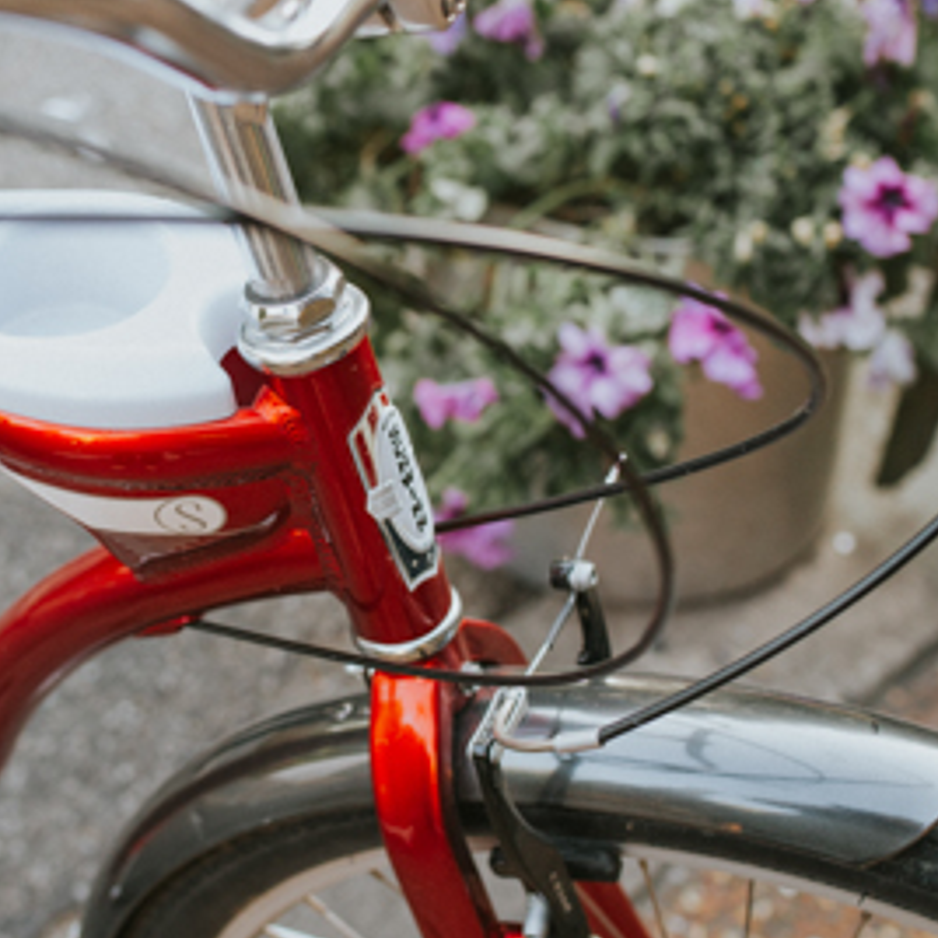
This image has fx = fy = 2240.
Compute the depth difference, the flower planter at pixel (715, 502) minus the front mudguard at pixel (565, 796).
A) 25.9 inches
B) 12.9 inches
A
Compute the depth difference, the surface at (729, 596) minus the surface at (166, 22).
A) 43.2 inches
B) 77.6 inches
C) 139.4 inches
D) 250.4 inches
A
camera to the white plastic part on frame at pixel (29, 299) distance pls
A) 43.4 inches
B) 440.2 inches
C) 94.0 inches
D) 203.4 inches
A
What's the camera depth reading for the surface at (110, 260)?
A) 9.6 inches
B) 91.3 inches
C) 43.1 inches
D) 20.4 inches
C
